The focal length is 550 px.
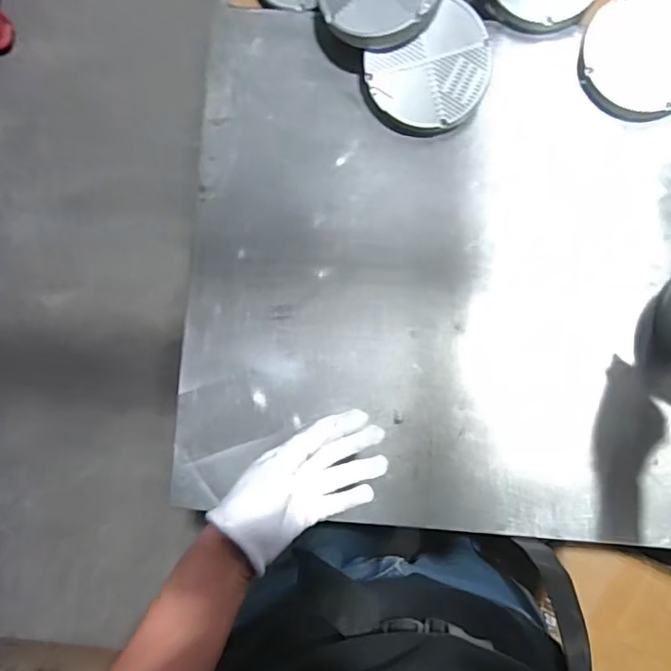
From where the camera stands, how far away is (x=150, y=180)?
62.67 inches

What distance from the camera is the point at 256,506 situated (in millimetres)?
398

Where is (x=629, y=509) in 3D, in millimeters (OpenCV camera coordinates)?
(336, 199, 564)

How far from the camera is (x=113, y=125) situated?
1.619 metres

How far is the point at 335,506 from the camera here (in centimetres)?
46.9

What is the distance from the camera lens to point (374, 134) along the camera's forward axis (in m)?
0.671

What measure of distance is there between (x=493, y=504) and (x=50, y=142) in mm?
1554

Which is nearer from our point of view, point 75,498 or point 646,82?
point 646,82

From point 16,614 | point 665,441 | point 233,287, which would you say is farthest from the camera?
point 16,614

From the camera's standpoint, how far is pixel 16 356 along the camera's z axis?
1546mm

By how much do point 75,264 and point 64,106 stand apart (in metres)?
0.423

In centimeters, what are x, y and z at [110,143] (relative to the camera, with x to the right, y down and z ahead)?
(-57.6, -49.6, 161.9)

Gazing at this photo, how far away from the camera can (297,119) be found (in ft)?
2.290

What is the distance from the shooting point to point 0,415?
1.556 meters

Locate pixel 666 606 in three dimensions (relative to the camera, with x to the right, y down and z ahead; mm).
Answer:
(515, 421, 747)

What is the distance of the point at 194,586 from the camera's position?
1.248ft

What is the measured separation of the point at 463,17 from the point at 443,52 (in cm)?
4.2

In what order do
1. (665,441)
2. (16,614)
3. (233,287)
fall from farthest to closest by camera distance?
(16,614) → (233,287) → (665,441)

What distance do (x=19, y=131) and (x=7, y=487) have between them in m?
0.942

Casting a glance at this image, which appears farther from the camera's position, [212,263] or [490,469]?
[212,263]

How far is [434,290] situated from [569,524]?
30.9 centimetres

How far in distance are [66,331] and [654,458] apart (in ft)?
4.667

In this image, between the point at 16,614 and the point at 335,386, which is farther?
the point at 16,614
